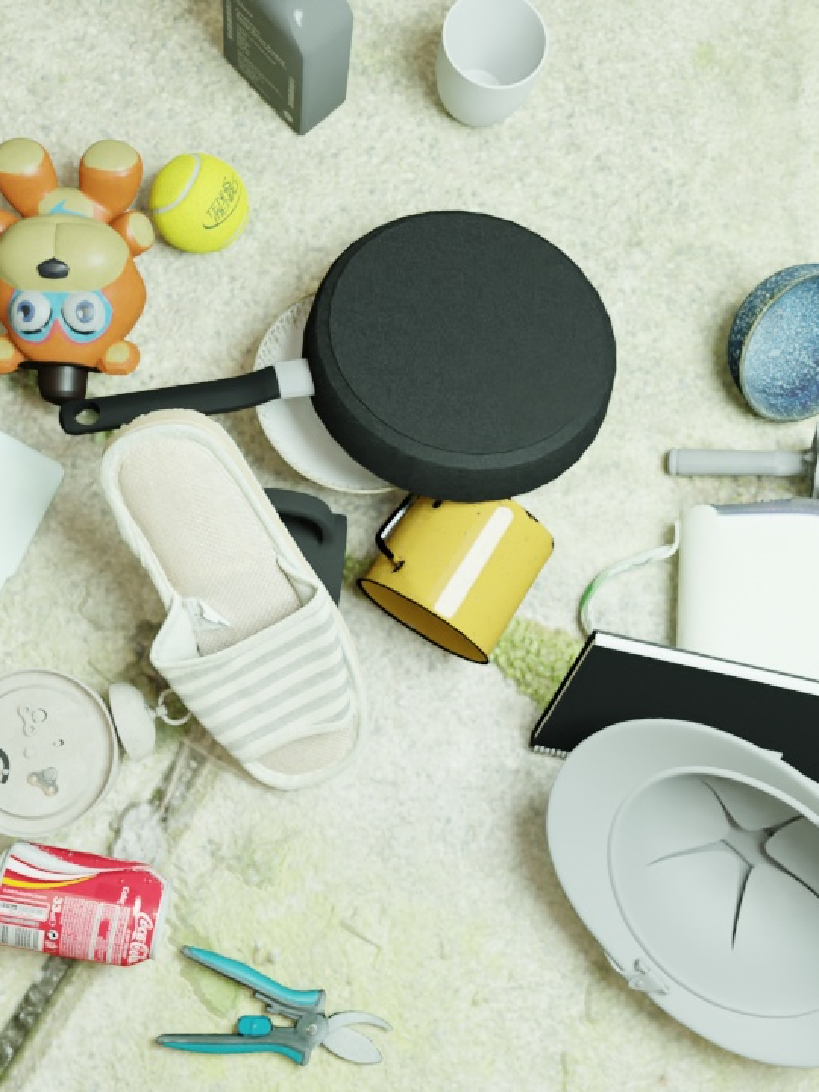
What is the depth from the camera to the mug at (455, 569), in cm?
90.3
